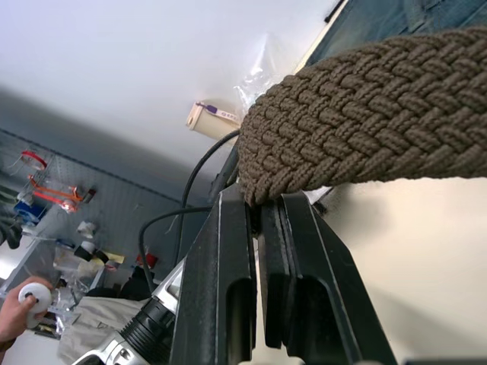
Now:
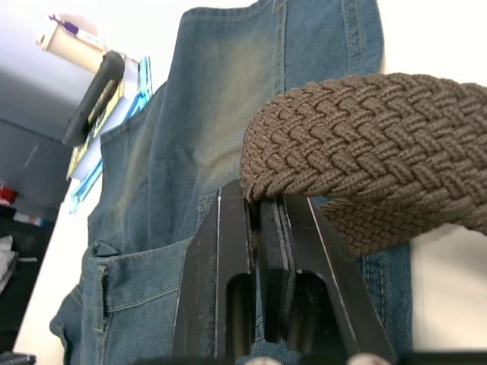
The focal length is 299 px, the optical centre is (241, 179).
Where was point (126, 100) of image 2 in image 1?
hidden
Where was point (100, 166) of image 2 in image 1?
hidden
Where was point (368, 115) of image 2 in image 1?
moved
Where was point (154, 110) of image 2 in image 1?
hidden
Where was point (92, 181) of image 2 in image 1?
hidden
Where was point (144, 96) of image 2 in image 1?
hidden
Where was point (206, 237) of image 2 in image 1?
on the gripper
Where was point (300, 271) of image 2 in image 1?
on the gripper
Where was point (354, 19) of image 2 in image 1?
out of view
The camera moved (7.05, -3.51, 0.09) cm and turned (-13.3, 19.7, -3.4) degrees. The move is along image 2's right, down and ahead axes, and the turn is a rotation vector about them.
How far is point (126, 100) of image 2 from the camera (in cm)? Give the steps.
Same point in image 1: hidden, so can't triangulate
Depth ≈ 55.0 cm
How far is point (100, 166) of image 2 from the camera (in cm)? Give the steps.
Same point in image 1: hidden, so can't triangulate
Depth ≈ 60.6 cm
